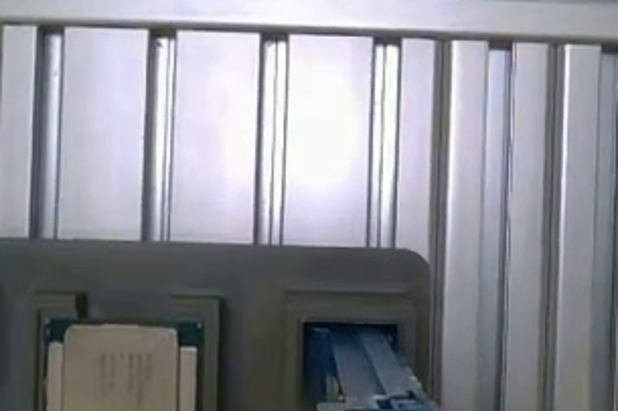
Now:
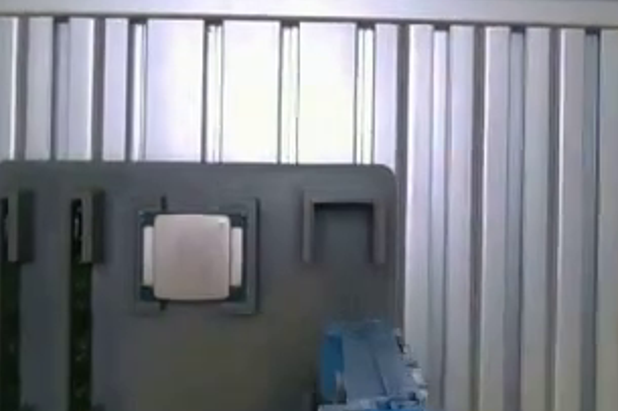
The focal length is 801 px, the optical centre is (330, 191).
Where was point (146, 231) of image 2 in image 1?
[53, 350]
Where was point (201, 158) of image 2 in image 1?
[142, 233]
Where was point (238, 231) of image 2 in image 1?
[189, 352]
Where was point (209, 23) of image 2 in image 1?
[157, 34]
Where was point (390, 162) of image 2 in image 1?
[420, 245]
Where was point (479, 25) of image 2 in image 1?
[556, 38]
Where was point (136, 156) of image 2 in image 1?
[46, 229]
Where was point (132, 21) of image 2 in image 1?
[44, 27]
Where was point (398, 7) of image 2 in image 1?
[436, 10]
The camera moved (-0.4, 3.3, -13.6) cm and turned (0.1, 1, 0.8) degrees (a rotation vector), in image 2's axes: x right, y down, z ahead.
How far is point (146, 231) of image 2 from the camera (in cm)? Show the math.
Match in image 1: (53, 350)
Lens distortion: small
Without the rotation = (53, 350) rotated by (-0.1, -1, -0.8) degrees = (39, 356)
Shift in y = 356 − 231 = 125 px
Pixels from centre = 356 − 191 = 165 px
Depth = (focal length × move down − pixels from centre × move ahead) ÷ shift = (801 × 3.3 − 165 × (-13.6)) ÷ 125 = (2643.3 − (-2244)) ÷ 125 = 4887.3 ÷ 125 = 39.1 cm
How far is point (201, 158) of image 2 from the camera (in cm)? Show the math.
Match in image 1: (142, 233)
Lens distortion: small
Without the rotation = (142, 233) rotated by (-0.1, -1, -0.8) degrees = (128, 237)
Shift in y = 237 − 158 = 79 px
Pixels from centre = 237 − 191 = 46 px
Depth = (focal length × move down − pixels from centre × move ahead) ÷ shift = (801 × 3.3 − 46 × (-13.6)) ÷ 79 = (2643.3 − (-625.6)) ÷ 79 = 3268.9 ÷ 79 = 41.4 cm
